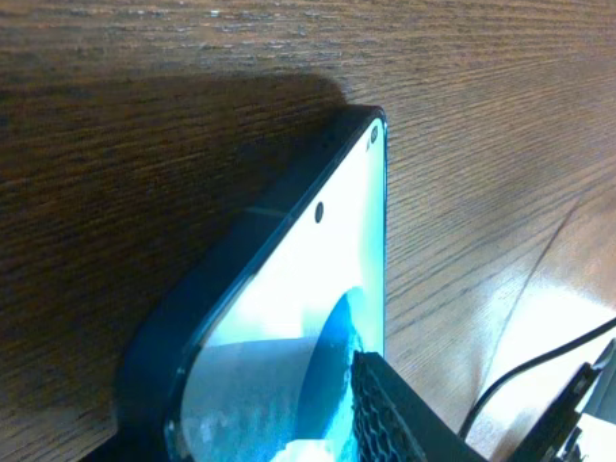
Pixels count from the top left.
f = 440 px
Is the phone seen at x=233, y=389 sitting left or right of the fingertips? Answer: left
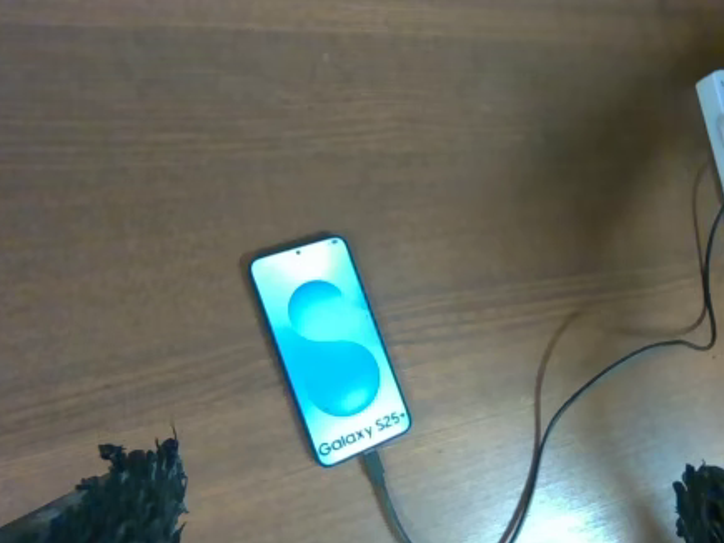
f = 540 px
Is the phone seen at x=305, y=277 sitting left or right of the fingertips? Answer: left
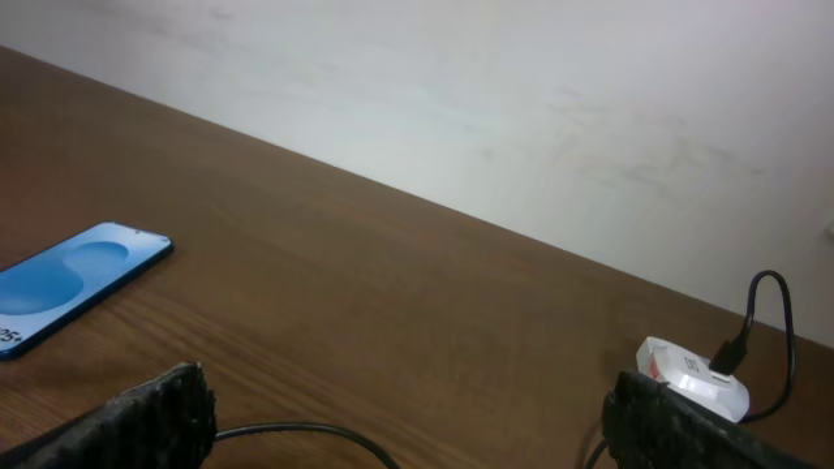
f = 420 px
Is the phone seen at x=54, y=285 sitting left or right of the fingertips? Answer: left
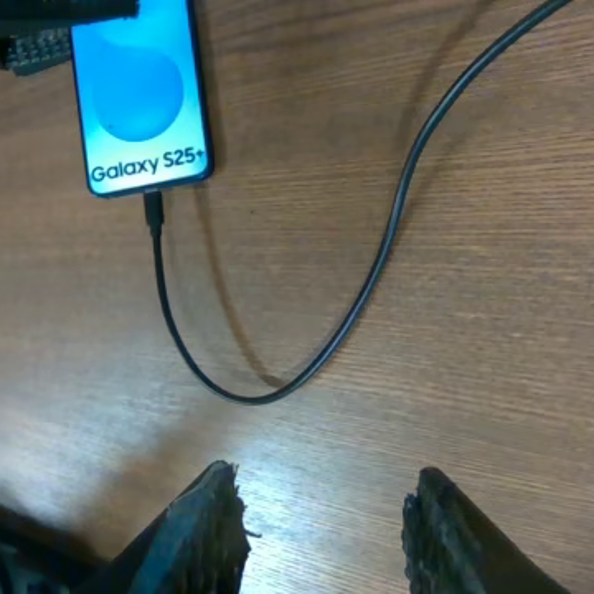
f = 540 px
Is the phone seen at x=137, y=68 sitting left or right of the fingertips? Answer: left
